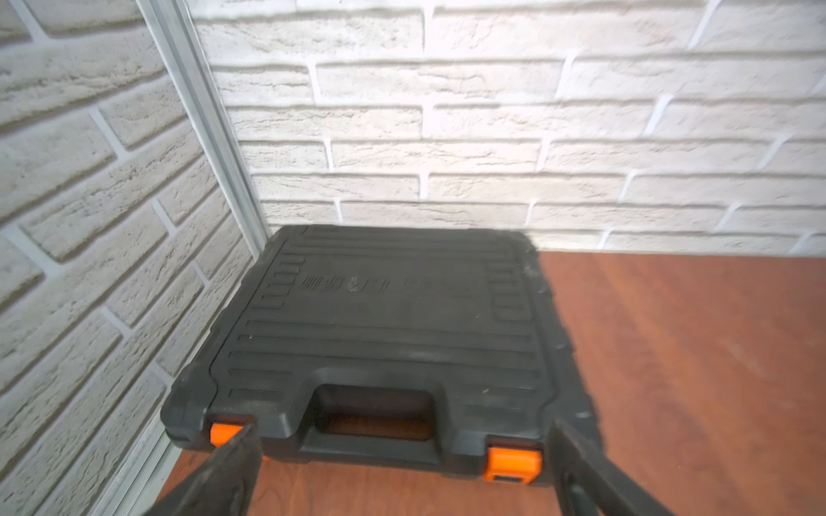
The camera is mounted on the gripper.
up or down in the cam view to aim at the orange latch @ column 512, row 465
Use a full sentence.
To point straight at the orange latch @ column 512, row 465, the robot's hand shifts in its camera picture down.
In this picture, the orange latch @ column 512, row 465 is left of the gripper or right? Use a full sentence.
Measured against the claw, the orange latch @ column 512, row 465 lies right.
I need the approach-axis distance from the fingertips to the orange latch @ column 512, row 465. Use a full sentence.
The orange latch @ column 512, row 465 lies ahead of the gripper tips, along the gripper axis, by 7.1 cm.
